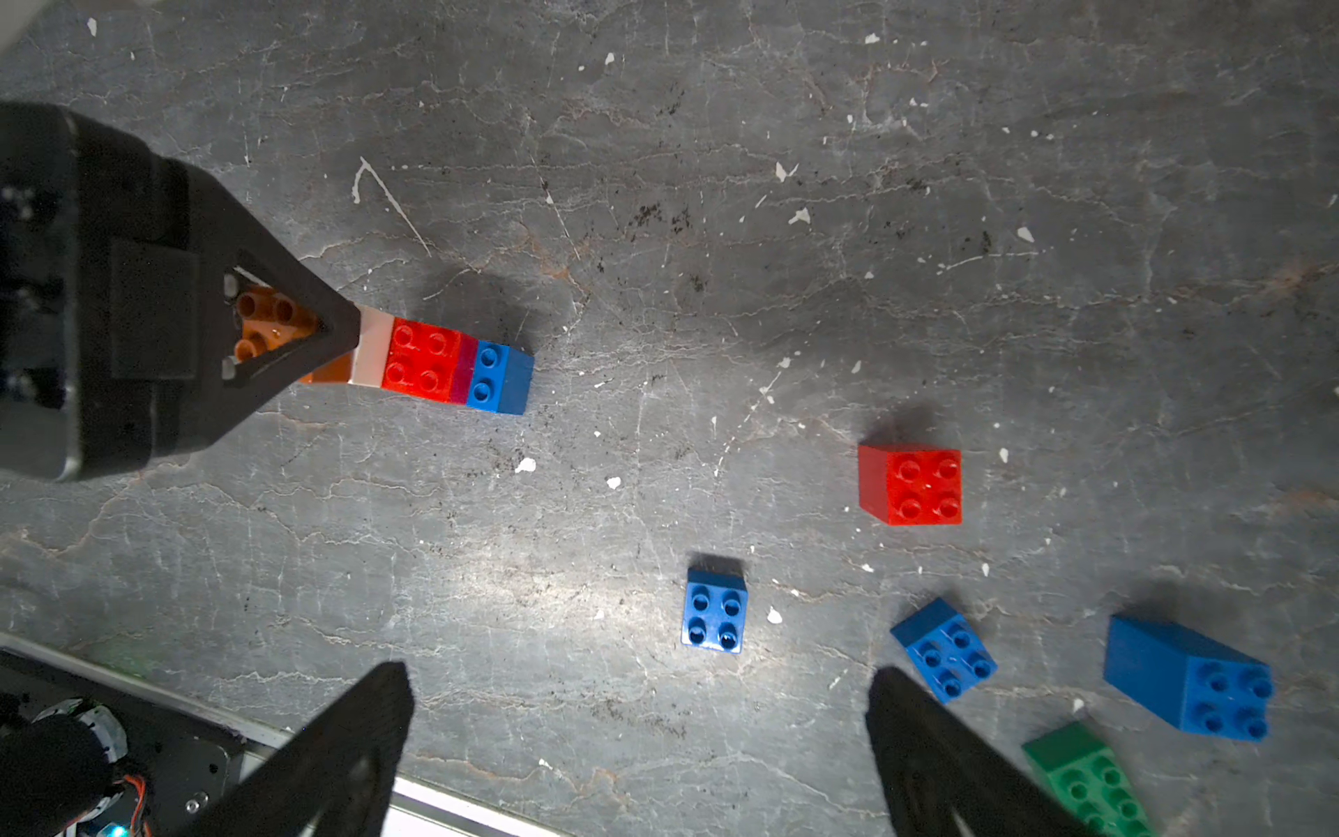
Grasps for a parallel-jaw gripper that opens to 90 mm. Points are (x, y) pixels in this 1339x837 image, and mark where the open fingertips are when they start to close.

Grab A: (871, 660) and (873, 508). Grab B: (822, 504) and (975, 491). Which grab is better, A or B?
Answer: B

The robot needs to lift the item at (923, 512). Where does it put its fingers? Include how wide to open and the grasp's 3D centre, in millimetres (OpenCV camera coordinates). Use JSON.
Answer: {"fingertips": [[895, 555], [895, 400]], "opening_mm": 74, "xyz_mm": [128, 28, 240]}

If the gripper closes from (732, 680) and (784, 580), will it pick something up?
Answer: No

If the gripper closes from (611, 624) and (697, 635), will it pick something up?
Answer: No

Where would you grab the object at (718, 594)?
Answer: [[665, 599], [762, 610]]

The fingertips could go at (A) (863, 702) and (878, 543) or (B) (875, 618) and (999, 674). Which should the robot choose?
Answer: B

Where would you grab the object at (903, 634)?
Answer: [[893, 672], [982, 613]]

